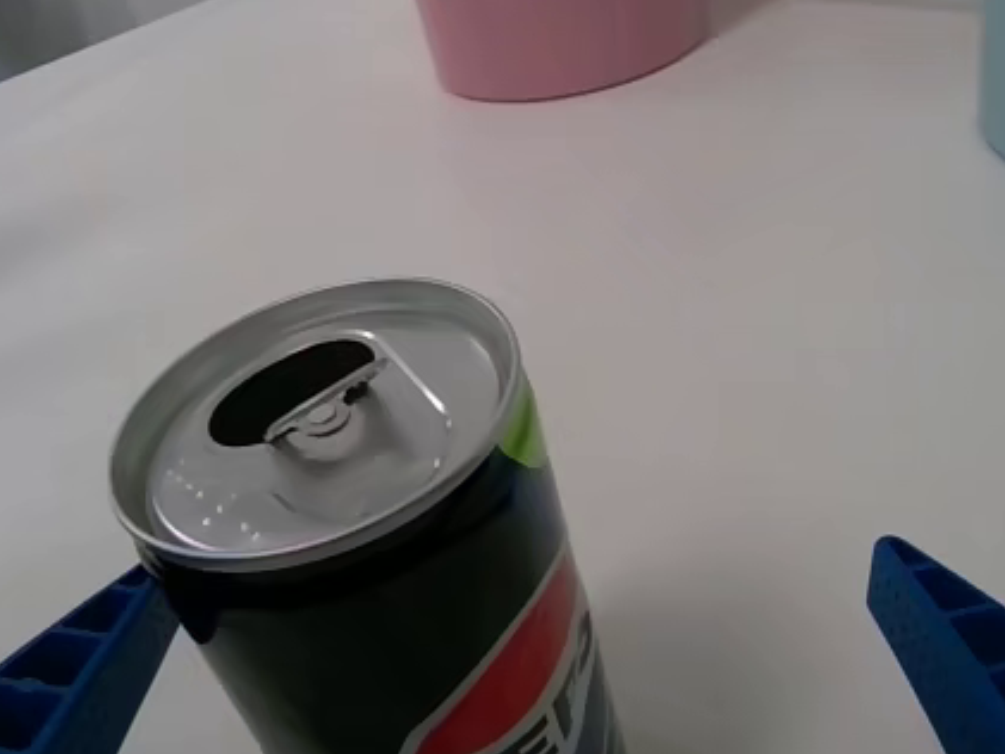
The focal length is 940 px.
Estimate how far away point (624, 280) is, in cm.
31.3
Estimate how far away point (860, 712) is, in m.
0.174
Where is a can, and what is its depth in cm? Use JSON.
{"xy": [373, 538], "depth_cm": 9.7}
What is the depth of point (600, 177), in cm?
37.9
